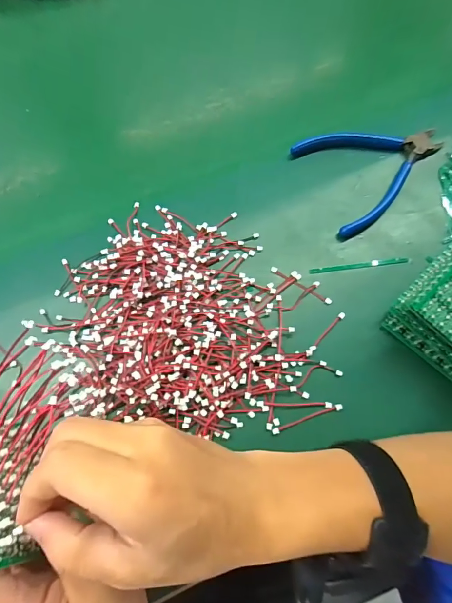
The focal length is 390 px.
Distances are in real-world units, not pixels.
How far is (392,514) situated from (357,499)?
0.065 feet

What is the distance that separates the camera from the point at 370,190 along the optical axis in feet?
1.184

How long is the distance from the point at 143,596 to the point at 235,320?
0.190m

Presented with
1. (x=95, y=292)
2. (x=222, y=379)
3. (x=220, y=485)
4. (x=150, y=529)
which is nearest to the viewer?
(x=150, y=529)

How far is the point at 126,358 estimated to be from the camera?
1.005ft

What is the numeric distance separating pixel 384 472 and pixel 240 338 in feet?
0.468

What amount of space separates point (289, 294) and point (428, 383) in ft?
0.441

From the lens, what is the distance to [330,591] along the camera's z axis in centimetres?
21.7

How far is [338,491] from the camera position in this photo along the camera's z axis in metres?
0.209

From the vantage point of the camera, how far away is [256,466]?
20.4cm

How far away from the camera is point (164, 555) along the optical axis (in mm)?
164

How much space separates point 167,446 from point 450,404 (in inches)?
9.79

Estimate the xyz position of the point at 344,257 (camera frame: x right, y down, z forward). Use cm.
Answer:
(10.7, -4.0, 34.8)

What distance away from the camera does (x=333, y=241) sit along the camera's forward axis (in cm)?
35.7

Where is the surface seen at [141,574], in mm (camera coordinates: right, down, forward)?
(-37, 120, 169)

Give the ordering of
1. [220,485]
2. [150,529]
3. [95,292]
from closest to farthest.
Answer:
1. [150,529]
2. [220,485]
3. [95,292]

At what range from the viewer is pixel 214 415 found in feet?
0.972

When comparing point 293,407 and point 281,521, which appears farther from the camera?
point 293,407

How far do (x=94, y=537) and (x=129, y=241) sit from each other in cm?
23.3

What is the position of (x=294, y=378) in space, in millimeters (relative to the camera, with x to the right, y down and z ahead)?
(55, 62, 309)

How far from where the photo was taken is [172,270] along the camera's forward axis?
325 millimetres

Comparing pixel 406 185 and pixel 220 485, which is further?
pixel 406 185

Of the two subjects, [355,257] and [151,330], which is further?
[355,257]
